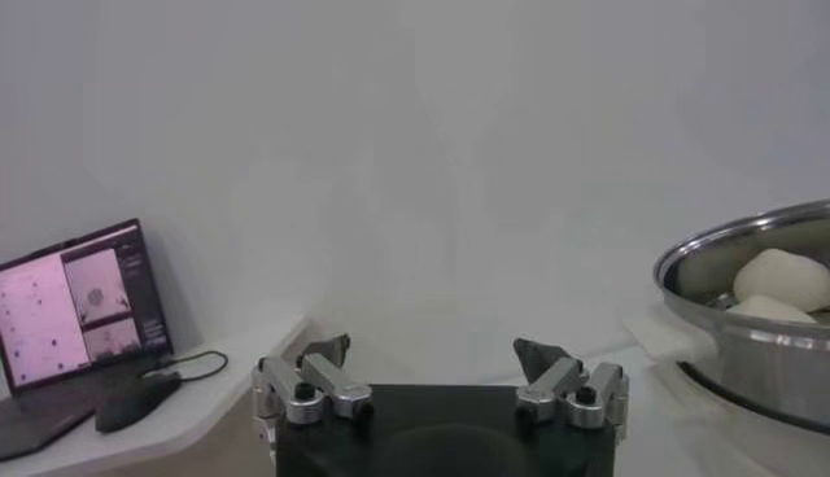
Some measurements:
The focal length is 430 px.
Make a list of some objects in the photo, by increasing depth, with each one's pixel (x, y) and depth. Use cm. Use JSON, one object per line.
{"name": "silver metal pot", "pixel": [780, 370], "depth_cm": 27.3}
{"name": "white steamed bun", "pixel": [763, 306], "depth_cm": 34.9}
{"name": "white steamed bun", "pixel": [803, 283], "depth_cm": 39.4}
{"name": "black computer mouse", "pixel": [122, 407], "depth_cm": 50.5}
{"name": "black laptop", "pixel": [82, 318], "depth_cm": 77.2}

